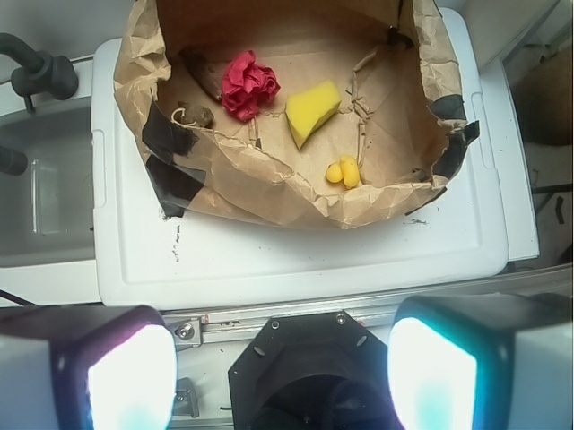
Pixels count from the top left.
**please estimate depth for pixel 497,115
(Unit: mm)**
~299 mm.

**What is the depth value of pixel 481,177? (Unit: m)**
~0.297 m.

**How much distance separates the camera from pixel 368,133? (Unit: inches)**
~11.7 in.

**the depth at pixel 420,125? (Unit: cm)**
~27.1 cm.

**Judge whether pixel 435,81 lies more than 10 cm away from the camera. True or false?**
True.

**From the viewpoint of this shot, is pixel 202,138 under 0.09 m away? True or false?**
False.

